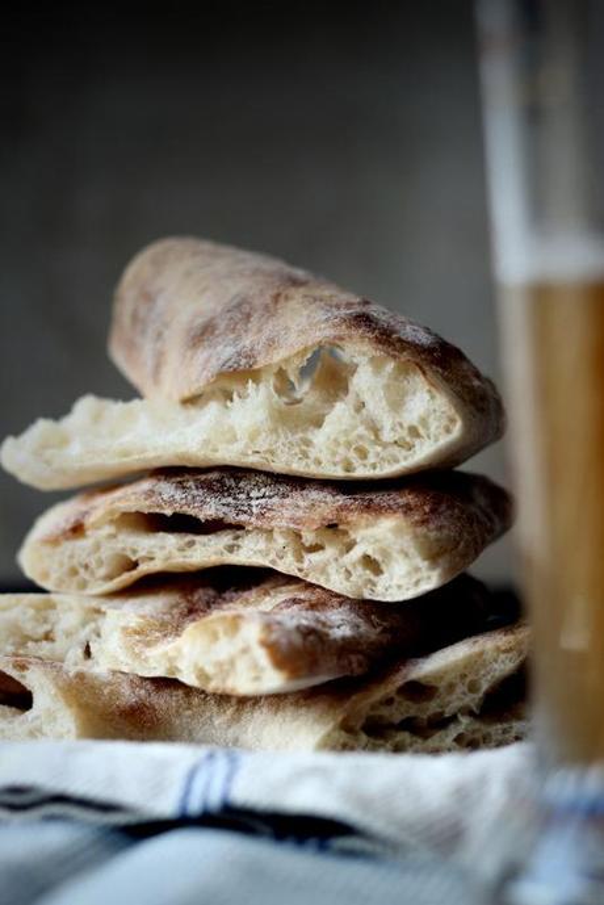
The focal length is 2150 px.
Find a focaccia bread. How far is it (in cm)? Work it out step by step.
Pixel: (268, 532)
Endpoints: (28, 536), (508, 524)
Apparent size = sqrt((508 - 28)^2 + (536 - 524)^2) = 480 px
Real size: about 13.0 cm
Depth = focal length * real size / apparent size = 2150 * 13.0 / 480 = 58.2 cm
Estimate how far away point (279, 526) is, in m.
0.572
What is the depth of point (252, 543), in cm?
58.0
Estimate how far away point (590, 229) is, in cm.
43.6
